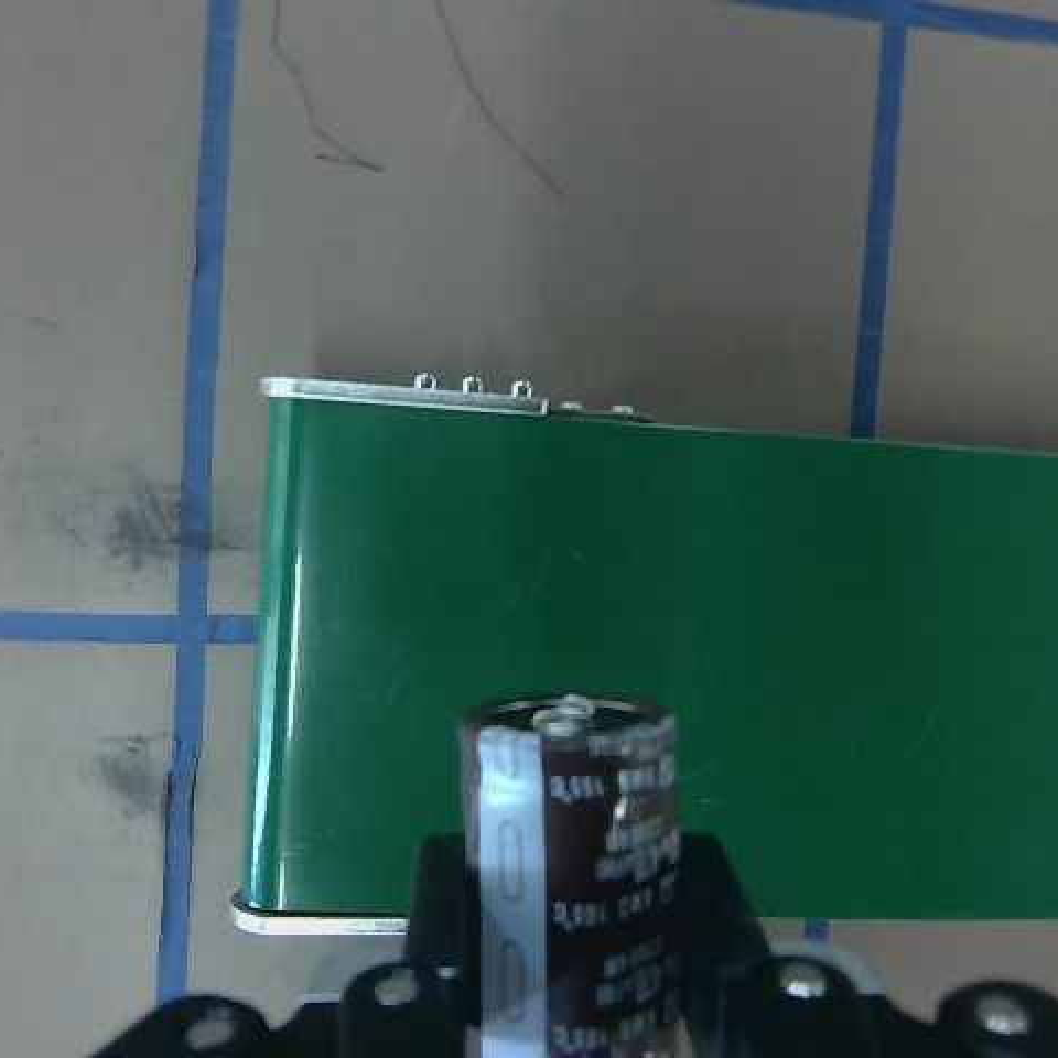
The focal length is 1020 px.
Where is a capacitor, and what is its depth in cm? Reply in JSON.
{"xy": [571, 772], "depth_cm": 13.4}
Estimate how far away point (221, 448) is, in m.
0.356
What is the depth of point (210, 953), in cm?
36.7
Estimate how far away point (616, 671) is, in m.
0.307
